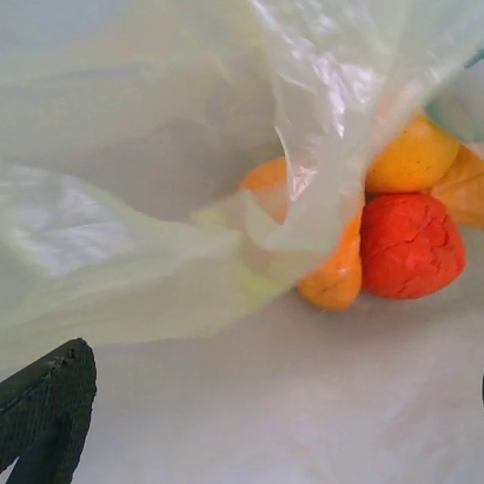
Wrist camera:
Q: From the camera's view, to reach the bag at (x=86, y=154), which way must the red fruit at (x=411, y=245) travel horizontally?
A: Left.
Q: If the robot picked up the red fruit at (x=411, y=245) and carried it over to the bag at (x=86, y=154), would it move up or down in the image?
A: Up.
